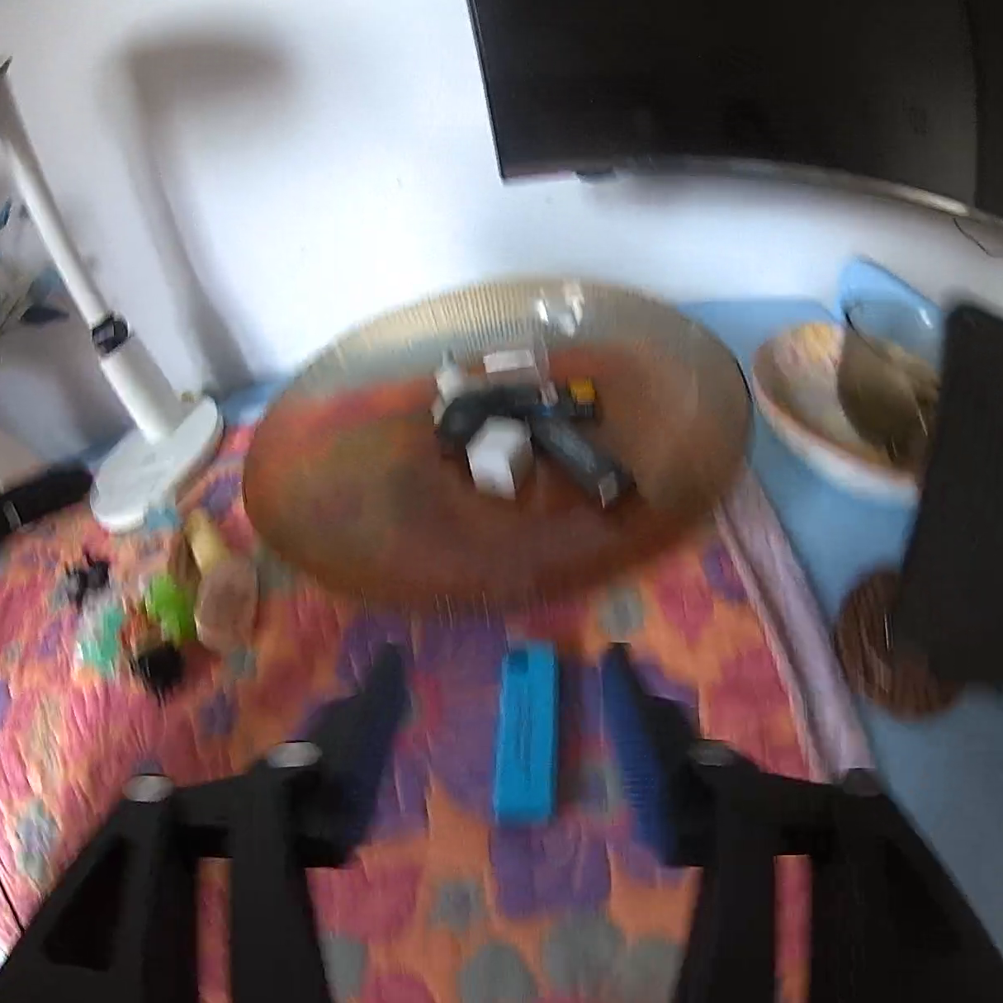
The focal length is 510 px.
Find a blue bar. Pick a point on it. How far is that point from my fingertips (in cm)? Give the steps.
Where the fingertips would meet: pixel (502, 665), depth ≈ 12.9 cm
Blue bar: pixel (527, 734), depth ≈ 19.5 cm
Ahead = object depth − fingertip depth = 19.5 − 12.9 = 6.6 cm
Right of the fingertips ≈ 1.1 cm
Down from the fingertips ≈ 4.8 cm
Distance = √(ahead² + right² + down²) = √(6.6² + 1.1² + 4.8²) = 8.2 cm
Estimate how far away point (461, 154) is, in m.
0.333
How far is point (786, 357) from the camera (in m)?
0.336
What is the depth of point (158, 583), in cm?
26.4
